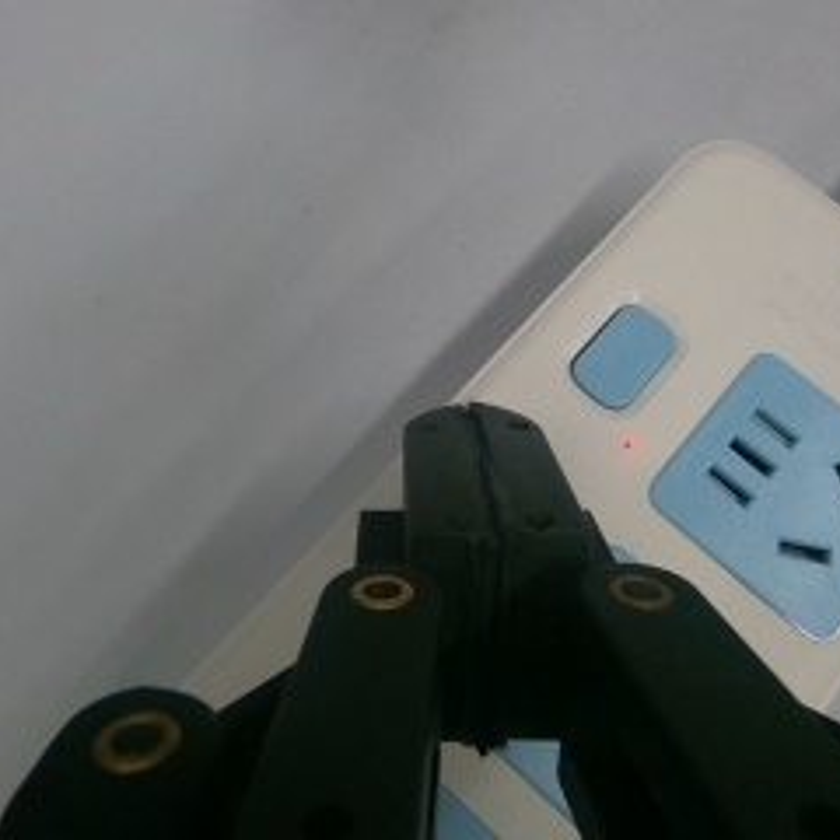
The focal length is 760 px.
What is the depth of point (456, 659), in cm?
8.0
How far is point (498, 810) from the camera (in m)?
0.09
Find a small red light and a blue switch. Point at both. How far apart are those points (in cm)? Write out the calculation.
Small red light: at (624, 442), depth: about 11.9 cm
Blue switch: at (624, 355), depth: about 12.3 cm
Offset in the image plane: about 1.4 cm
Depth offset = 12.3 - 11.9 = 0.4 cm
Straight-line distance = sqrt(offset in the image plane^2 + depth offset^2) = sqrt(1.4^2 + 0.4^2) = 1.5 cm
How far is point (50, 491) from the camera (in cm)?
14.3
